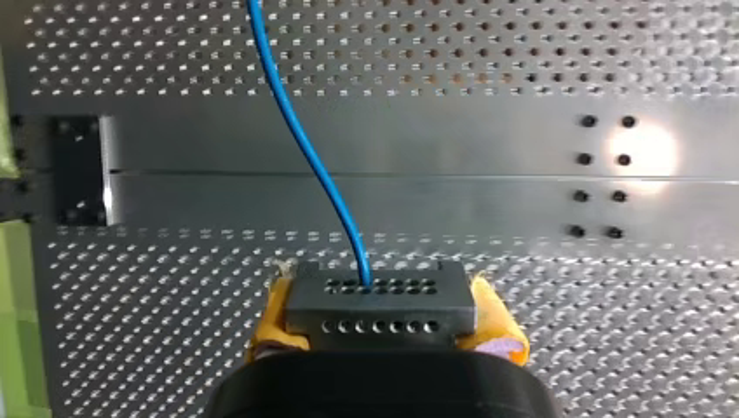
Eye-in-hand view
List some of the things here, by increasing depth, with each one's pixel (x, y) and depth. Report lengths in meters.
1. black metal bracket: [75, 154]; 0.473 m
2. green tape: [7, 166]; 0.485 m
3. green tape: [23, 385]; 0.531 m

